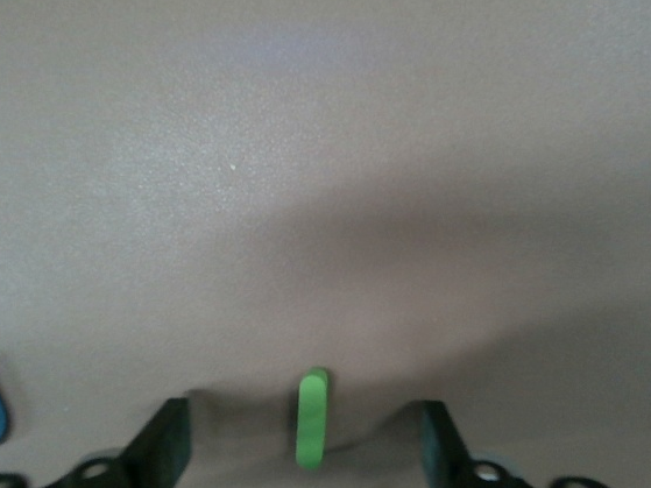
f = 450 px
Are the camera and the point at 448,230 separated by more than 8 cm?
yes
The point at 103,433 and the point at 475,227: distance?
around 14.7 cm
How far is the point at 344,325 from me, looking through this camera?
around 14.9 cm
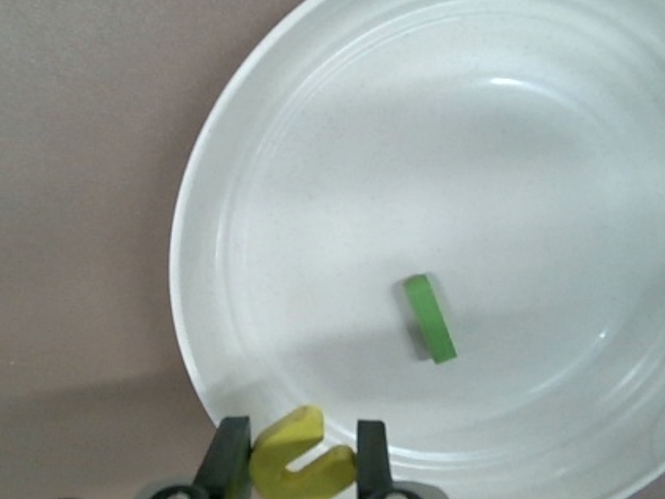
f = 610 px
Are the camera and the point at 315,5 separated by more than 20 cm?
no
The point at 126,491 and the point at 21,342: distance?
around 6.8 cm
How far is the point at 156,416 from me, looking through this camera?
around 21.9 cm
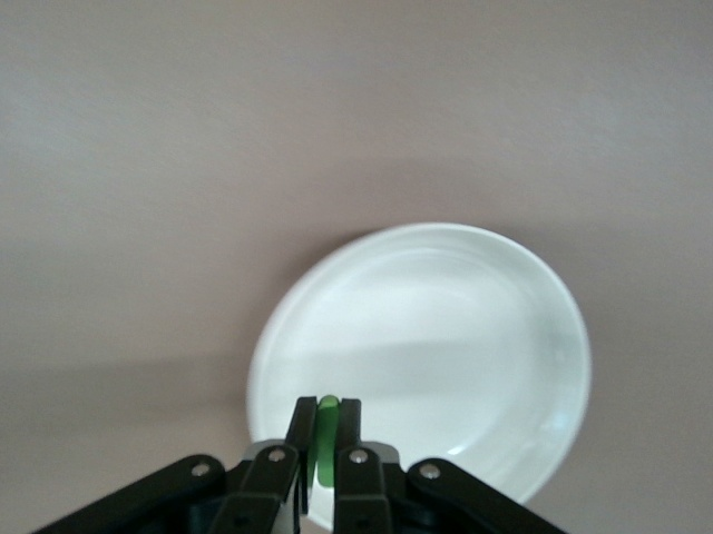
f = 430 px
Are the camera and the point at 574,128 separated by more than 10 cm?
yes
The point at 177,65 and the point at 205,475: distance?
around 20.2 cm
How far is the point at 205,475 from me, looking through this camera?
around 10.8 cm
